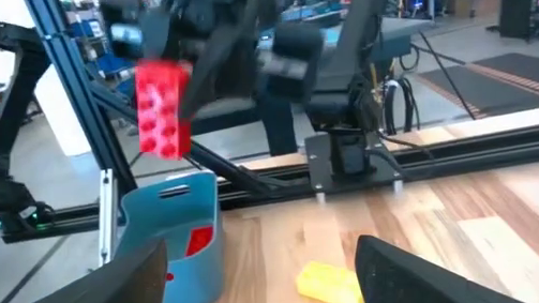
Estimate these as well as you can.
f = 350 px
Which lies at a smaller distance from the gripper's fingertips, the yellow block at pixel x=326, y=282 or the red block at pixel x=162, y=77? The red block
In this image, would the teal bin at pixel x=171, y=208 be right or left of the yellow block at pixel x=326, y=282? Left
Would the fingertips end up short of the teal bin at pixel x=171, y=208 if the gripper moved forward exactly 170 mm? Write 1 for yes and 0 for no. 1
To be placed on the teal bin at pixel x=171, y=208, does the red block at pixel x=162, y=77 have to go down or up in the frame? Down
